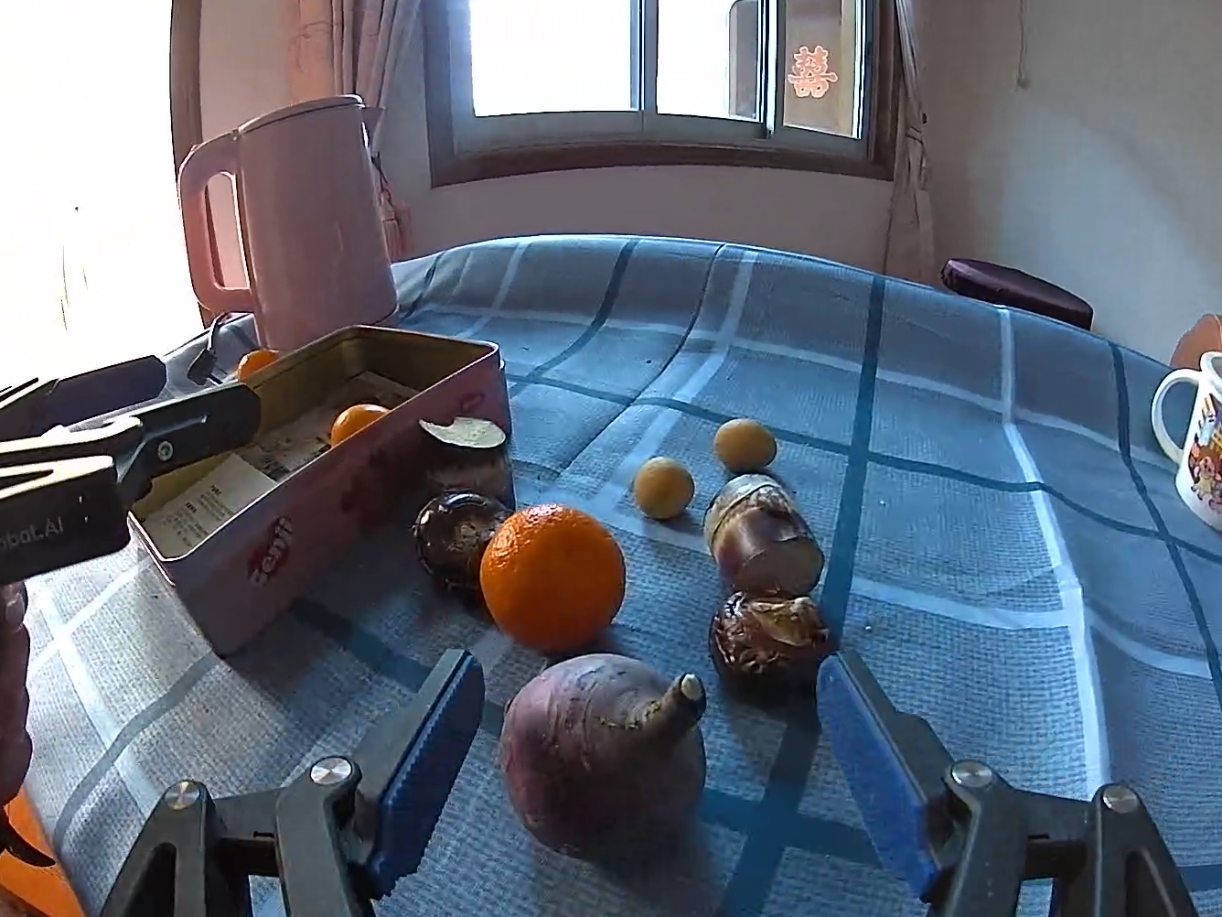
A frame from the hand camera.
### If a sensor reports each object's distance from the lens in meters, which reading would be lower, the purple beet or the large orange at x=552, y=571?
the purple beet

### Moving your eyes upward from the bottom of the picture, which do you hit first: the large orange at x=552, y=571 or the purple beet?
the purple beet

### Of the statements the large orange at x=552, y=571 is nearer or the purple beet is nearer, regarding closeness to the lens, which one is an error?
the large orange is nearer

